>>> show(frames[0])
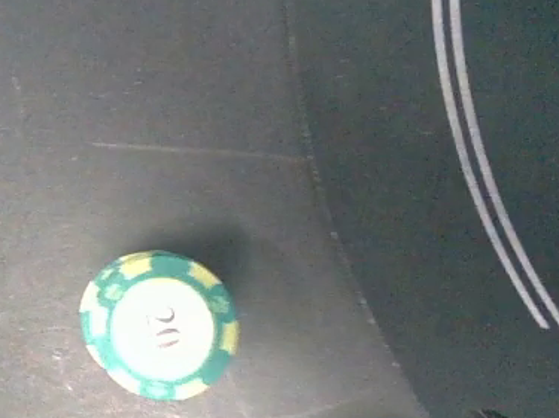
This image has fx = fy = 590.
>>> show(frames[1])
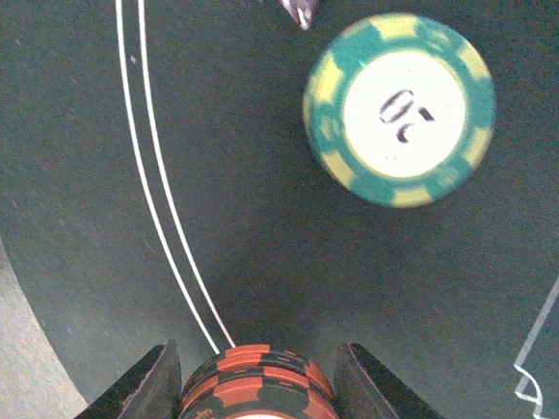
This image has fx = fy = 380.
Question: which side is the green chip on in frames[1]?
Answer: right

